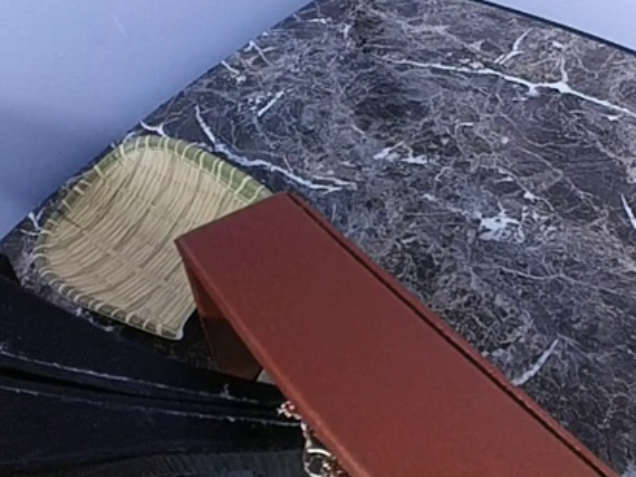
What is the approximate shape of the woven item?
A square with rounded corners
Work out whether the point at <435, 302> or the point at <327, 87> is the more distant one. Use a full sentence.
Ranking the point at <435, 302> and the point at <327, 87> by depth, the farther comes out as the point at <327, 87>.
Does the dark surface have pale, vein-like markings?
Yes, the dark surface has pale, vein-like markings running across it.
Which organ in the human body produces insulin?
The pancreas
Give the depth of the point at <141, 457> relative to the camera. (in cm) Use a full sentence.
Measured from the camera, the point at <141, 457> is 8.1 cm away.
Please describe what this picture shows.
A reddish-brown, box-like object and a woven, straw-coloured item are seen on a dark, marble-patterned surface, with black parts at the lower left.
The woven straw-coloured mat at <140, 228> is less than 80 cm from camera, true?
Yes.
